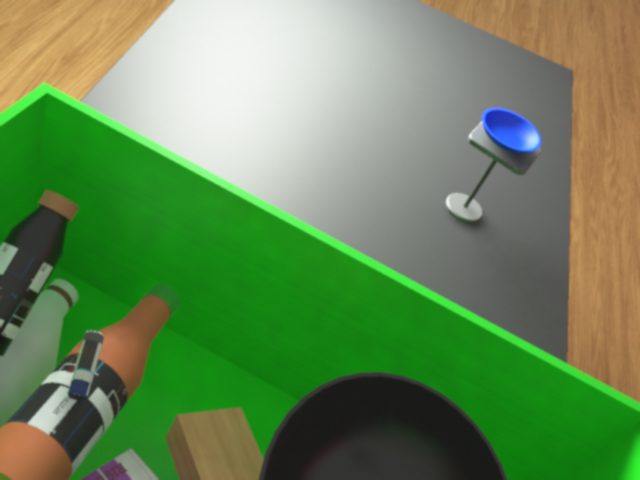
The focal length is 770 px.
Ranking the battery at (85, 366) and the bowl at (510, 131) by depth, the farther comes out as the bowl.
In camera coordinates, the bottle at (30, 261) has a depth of 612 millimetres.
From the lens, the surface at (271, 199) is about 1003 millimetres away.
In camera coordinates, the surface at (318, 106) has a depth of 1176 millimetres.
